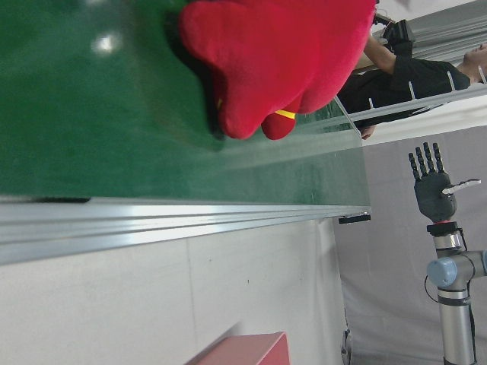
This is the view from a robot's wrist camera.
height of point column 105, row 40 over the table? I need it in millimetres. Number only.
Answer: 0
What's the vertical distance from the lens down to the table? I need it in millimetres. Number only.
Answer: 109
